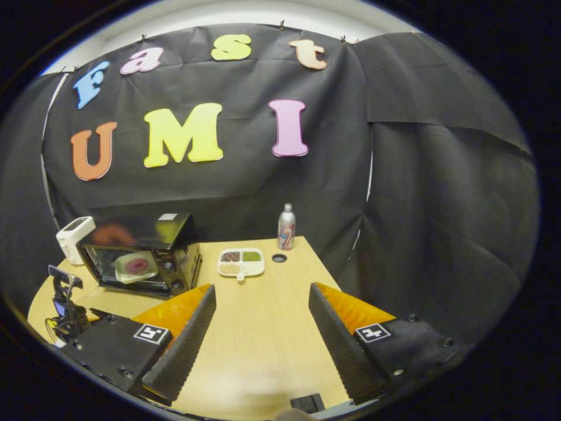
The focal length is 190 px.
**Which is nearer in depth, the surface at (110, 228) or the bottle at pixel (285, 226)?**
the surface at (110, 228)

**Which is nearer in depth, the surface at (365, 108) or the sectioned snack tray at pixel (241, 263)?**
the sectioned snack tray at pixel (241, 263)

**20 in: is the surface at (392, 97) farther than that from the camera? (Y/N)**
Y

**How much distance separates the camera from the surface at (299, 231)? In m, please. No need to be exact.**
0.89 m

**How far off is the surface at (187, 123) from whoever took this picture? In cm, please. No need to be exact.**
63 cm

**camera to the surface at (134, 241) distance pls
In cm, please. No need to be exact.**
35 cm

